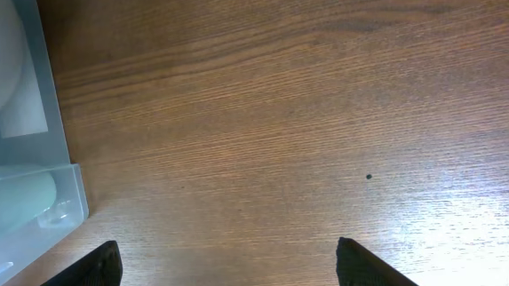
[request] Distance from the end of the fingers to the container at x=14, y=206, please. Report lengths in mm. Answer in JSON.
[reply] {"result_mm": 255}
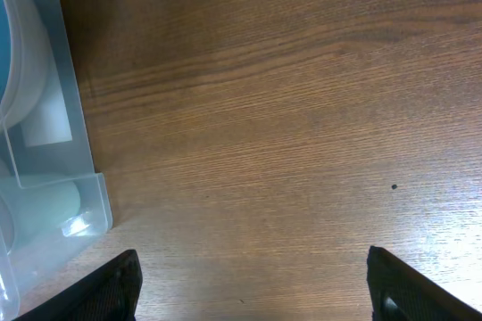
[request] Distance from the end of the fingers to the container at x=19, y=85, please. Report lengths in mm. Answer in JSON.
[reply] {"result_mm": 287}
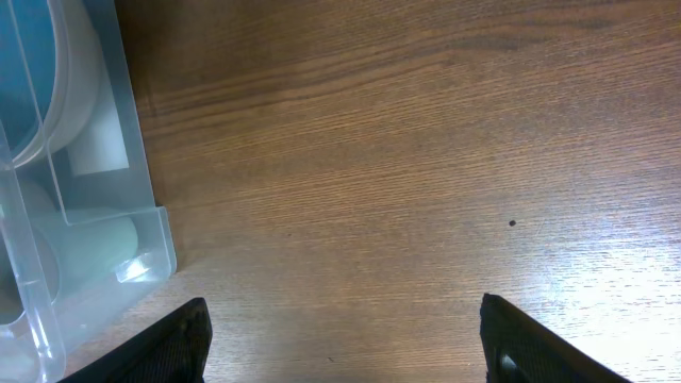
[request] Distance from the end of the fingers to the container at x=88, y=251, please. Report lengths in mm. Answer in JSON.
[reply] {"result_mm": 262}
